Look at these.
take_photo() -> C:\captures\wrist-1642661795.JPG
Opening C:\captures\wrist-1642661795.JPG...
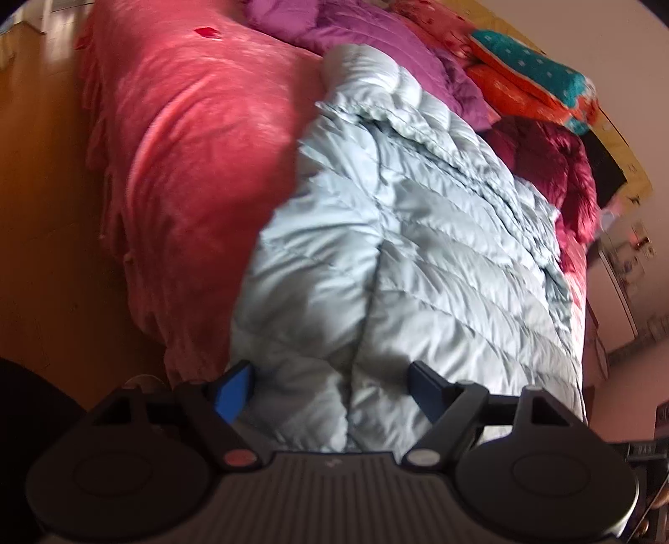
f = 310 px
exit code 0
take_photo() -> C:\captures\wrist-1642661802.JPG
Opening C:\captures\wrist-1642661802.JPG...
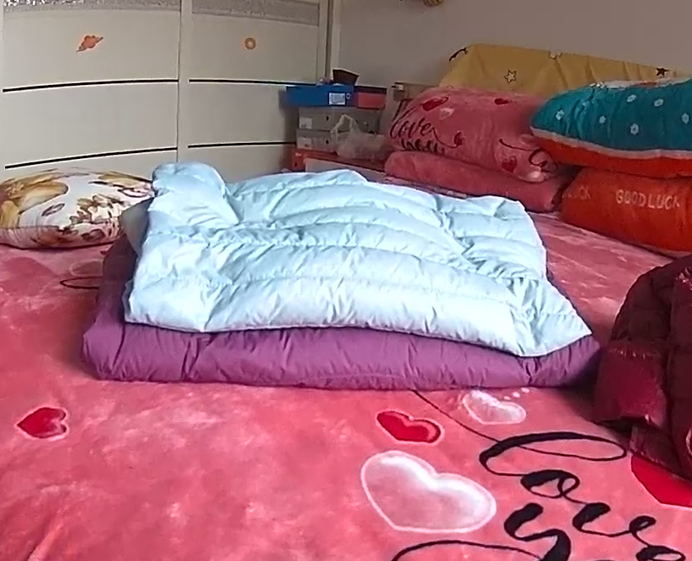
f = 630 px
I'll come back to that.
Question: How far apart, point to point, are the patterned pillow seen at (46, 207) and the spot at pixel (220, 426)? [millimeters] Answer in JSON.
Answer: {"result_mm": 555}

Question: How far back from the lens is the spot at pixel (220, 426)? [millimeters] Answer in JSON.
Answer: {"result_mm": 438}

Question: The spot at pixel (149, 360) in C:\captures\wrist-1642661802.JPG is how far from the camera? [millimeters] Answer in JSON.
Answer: {"result_mm": 482}

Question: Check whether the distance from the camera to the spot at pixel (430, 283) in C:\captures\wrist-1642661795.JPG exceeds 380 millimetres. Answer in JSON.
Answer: {"result": false}

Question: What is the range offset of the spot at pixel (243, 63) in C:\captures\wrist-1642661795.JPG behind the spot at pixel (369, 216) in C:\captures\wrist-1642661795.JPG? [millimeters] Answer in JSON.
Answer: {"result_mm": 55}

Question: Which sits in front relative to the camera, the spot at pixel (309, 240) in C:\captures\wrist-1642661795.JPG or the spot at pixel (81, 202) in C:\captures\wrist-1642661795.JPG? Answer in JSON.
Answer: {"result": "spot at pixel (309, 240) in C:\\captures\\wrist-1642661795.JPG"}

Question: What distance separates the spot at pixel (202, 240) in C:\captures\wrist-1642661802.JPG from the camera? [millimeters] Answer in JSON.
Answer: {"result_mm": 510}

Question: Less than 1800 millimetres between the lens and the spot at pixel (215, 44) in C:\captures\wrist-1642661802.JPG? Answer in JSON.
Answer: {"result": false}

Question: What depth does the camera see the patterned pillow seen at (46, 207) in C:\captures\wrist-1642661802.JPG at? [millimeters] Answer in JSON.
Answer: {"result_mm": 823}

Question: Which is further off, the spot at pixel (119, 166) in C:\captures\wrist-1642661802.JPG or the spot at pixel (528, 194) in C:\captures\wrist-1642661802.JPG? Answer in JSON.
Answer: {"result": "spot at pixel (119, 166) in C:\\captures\\wrist-1642661802.JPG"}

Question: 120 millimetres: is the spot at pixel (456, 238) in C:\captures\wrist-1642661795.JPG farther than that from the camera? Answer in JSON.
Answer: {"result": true}

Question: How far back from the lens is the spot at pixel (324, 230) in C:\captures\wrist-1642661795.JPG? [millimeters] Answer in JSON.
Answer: {"result_mm": 161}

